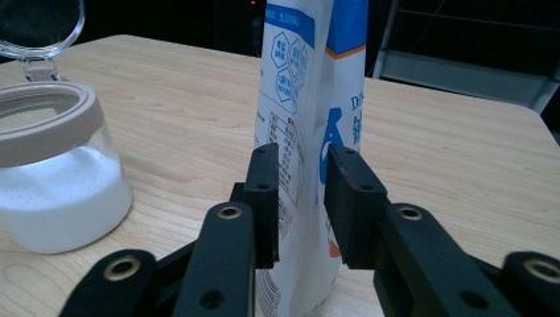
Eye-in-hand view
<question>Would the surface at x=111, y=83 be farther from the viewpoint than the surface at x=408, y=185? (Y/N)</question>
<answer>Y</answer>
<question>Which is nearer to the camera, would you say: the surface at x=423, y=16 or the surface at x=32, y=25? Use a full sentence.</question>
<answer>Checking the surface at x=423, y=16 against the surface at x=32, y=25, the one with less depth is the surface at x=32, y=25.</answer>
<question>Where in the image do you see an upright white-and-blue pouch, and how far from the camera (in cm)? If it isn't there, say 'not visible'.</question>
<answer>x=311, y=79, 9.3 cm</answer>
